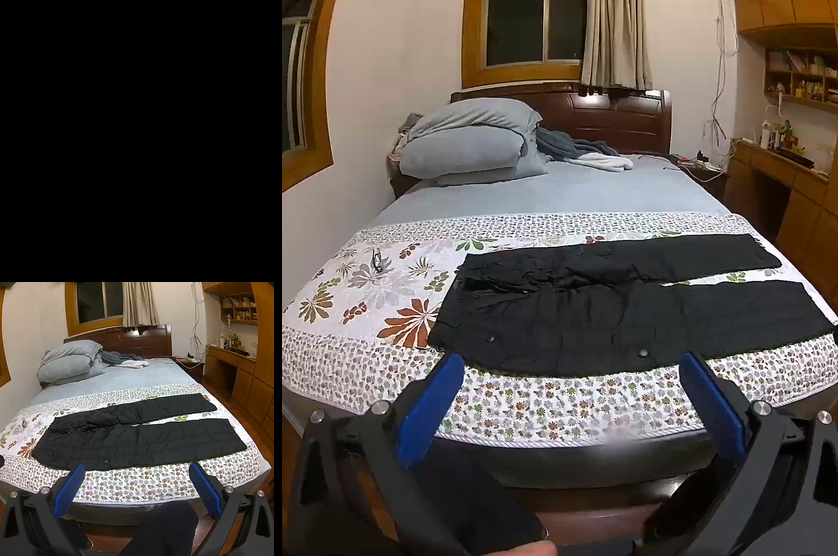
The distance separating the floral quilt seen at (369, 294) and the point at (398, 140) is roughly 186 cm.
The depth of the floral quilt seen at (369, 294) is 57 cm.
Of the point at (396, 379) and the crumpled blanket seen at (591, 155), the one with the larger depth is the crumpled blanket seen at (591, 155).
